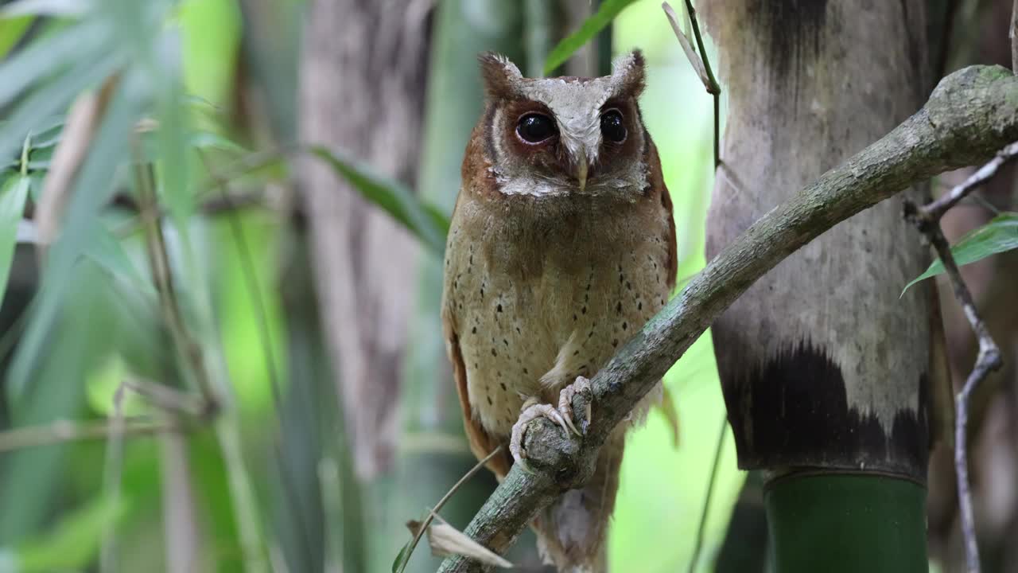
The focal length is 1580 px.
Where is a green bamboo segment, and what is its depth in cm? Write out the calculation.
Pixel: (847, 524)
Endpoints: (767, 520), (924, 528)
Size in pixels = sqrt((924 - 767)**2 + (528 - 520)**2) = 157 px
Real size ~ 6.8 cm
Depth = focal length * real size / size in pixels = 1580 * 6.8 / 157 = 68.4 cm
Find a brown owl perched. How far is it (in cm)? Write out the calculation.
Pixel: (556, 271)
Endpoints: (544, 553), (564, 79)
Size in pixels = sqrt((564 - 544)**2 + (553 - 79)**2) = 474 px
Real size ~ 23.9 cm
Depth = focal length * real size / size in pixels = 1580 * 23.9 / 474 = 79.7 cm
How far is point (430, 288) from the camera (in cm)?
97.7
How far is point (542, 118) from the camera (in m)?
0.78
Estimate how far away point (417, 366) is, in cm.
95.1
